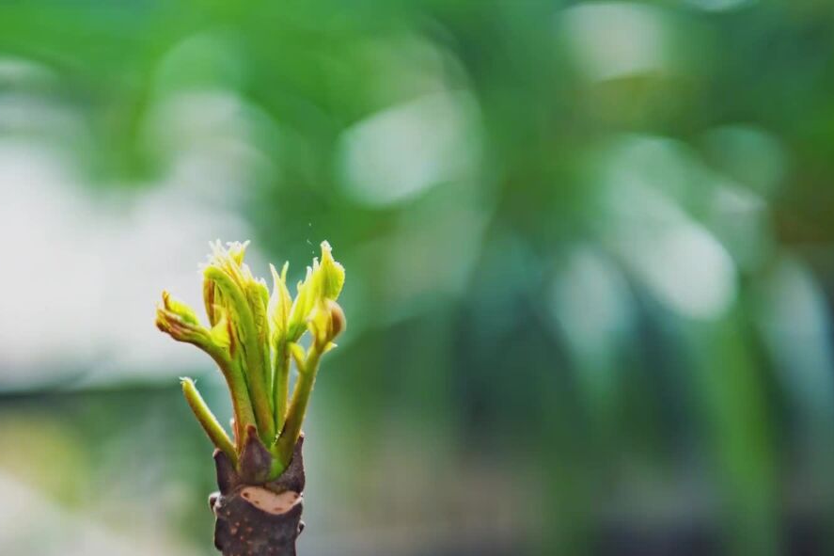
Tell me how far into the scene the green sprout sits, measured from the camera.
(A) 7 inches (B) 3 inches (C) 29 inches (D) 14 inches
(D) 14 inches
